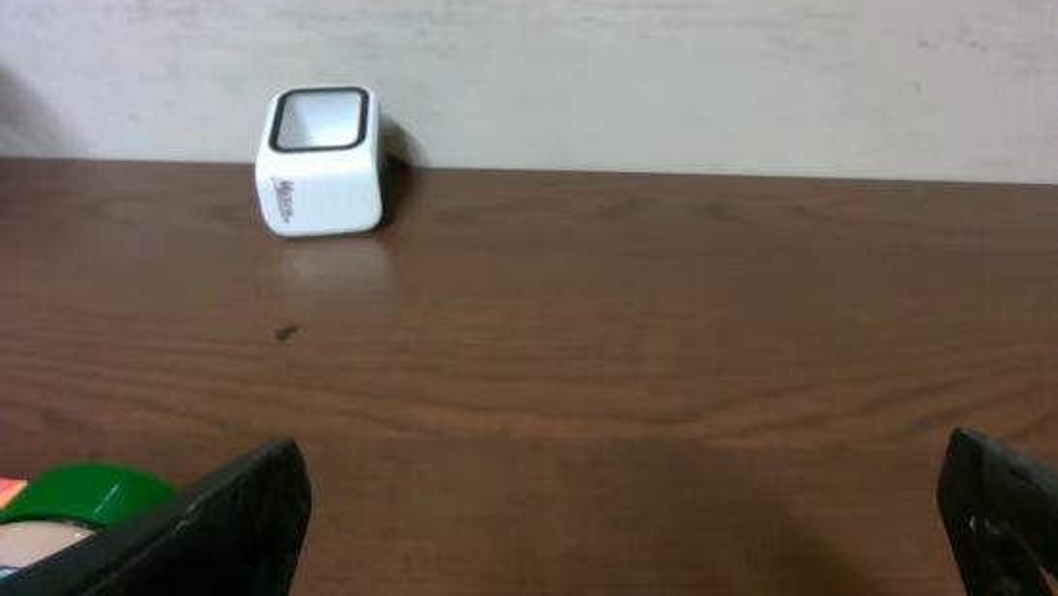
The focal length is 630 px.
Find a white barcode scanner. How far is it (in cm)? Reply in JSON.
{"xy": [320, 149], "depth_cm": 47.6}
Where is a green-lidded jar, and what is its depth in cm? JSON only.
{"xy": [84, 496], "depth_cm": 20.9}
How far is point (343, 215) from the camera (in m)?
0.485
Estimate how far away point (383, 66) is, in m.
0.567
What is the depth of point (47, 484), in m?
0.216
